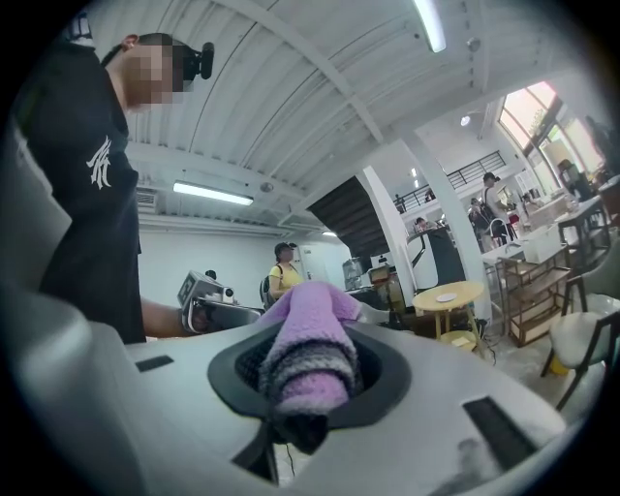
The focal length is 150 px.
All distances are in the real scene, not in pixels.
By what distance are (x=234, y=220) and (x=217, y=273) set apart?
51.13 inches

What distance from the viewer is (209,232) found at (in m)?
2.870

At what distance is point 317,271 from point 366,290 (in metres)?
3.125

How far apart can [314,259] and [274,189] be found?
2.869 m

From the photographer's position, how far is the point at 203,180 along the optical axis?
186.4cm

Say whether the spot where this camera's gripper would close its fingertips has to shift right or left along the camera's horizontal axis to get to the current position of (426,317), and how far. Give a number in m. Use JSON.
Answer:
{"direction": "right", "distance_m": 1.399}

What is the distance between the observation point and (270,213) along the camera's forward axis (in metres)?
3.394

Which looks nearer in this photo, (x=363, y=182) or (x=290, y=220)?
(x=363, y=182)

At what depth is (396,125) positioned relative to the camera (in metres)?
1.550

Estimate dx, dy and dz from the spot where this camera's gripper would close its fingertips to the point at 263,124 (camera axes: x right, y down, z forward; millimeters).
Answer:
(-530, -1461, 1263)

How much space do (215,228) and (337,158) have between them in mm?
2730

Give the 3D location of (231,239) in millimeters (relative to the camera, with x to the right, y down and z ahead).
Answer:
(-1824, -149, 3180)

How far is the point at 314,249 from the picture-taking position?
4.878 metres

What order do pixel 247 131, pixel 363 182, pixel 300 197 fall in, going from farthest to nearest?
pixel 300 197 > pixel 363 182 > pixel 247 131

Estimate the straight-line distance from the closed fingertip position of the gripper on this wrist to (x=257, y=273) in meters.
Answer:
3.498

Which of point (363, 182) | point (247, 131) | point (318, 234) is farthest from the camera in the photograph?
point (318, 234)

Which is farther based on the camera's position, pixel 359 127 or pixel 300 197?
pixel 300 197

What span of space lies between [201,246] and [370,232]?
12.766 ft

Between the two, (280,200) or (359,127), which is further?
(280,200)

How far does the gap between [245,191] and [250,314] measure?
8.802ft

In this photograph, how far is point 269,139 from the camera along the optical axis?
157.8 centimetres

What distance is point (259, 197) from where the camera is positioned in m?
2.668

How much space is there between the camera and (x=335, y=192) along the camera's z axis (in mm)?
2827

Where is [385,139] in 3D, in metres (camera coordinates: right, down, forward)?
(1.089, -1.546, 1.703)

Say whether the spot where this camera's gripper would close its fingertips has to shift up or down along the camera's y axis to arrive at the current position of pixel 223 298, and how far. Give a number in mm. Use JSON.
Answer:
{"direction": "down", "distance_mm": 46}

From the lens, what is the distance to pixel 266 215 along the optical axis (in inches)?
135.23

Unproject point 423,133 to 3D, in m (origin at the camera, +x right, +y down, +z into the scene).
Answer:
(1.652, -1.635, 1.481)
